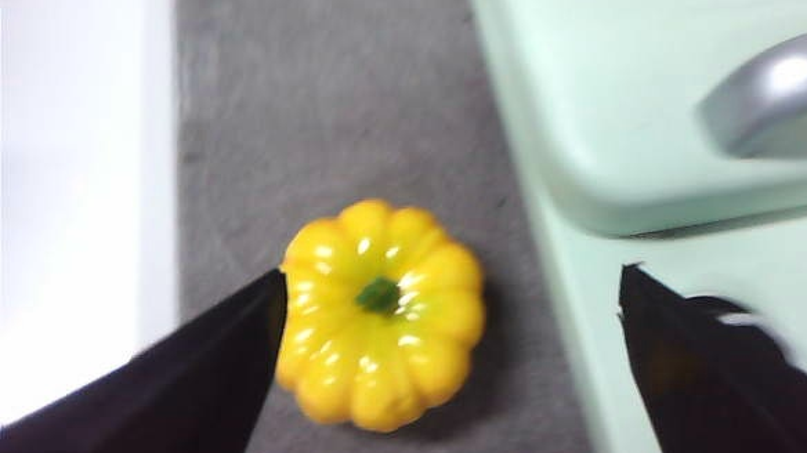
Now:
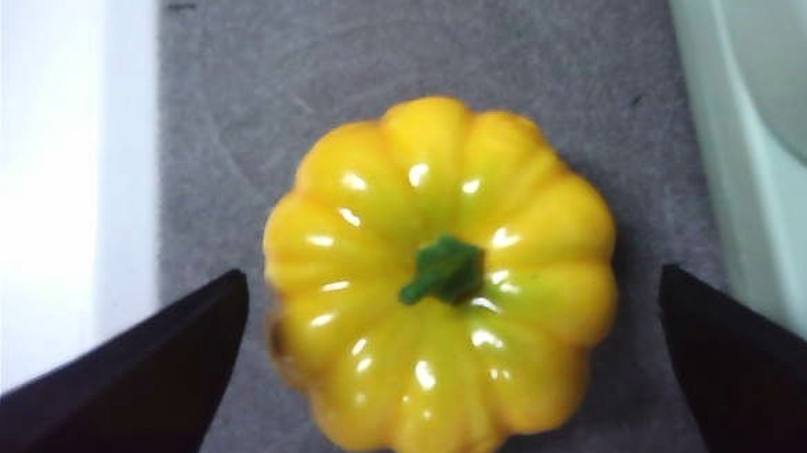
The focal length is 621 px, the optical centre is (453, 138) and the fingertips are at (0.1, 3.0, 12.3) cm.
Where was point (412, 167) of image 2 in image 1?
[358, 242]
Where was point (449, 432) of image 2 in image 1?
[385, 392]
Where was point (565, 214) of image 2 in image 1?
[449, 262]
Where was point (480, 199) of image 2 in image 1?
[401, 255]
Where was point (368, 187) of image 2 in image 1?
[332, 253]
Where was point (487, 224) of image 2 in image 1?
[405, 269]
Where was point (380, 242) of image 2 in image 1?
[340, 283]
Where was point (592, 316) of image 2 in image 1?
[470, 324]
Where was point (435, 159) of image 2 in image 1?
[372, 235]
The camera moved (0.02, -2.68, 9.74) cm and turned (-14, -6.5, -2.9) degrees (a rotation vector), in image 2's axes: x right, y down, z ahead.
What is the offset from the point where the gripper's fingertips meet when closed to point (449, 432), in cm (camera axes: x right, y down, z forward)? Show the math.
In image 1: (385, 392)
Lens distortion: small
Without the rotation = (385, 392) rotated by (14, 6.5, 2.9) degrees = (450, 225)
Parallax in y = 225 - 432 = -207 px
Pixels from centre = 225 - 138 = 87 px
Depth = (focal length * move down - pixels from centre * move ahead) / parallax = (621 * (-2.68) - 87 * 9.74) / (-207) = (-1664.28 - 847.38) / (-207) = -2511.66 / (-207) = 12.1 cm
Right of the camera = (x - centre x) * depth / focal length = (449 - 453) * 12.1 / 621 = -0.1 cm
Down from the camera = (y - centre y) * depth / focal length = (432 - 138) * 12.1 / 621 = 5.7 cm
Offset = (right, down, depth) - fingertips = (-0.1, 5.7, 12.1) - (0.1, 3.0, 12.3) = (-0.2, 2.7, -0.2) cm
Between the fingers? no
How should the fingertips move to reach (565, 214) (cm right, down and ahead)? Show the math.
In image 1: (449, 262)
Lens distortion: small
Without the rotation = (449, 262) rotated by (14, 6.5, 2.9) degrees = (517, 110)
Parallax in y = 110 - 214 = -104 px
Pixels from centre = 110 - 138 = -28 px
Depth = (focal length * move down - pixels from centre * move ahead) / parallax = (621 * (-2.68) - (-28) * 9.74) / (-104) = (-1664.28 - (-272.72)) / (-104) = -1391.56 / (-104) = 13.4 cm
Right of the camera = (x - centre x) * depth / focal length = (565 - 453) * 13.4 / 621 = 2.4 cm
Down from the camera = (y - centre y) * depth / focal length = (214 - 138) * 13.4 / 621 = 1.6 cm
Offset = (right, down, depth) - fingertips = (2.4, 1.6, 13.4) - (0.1, 3.0, 12.3) = (2.3, -1.4, 1.1) cm
Between the fingers? maybe
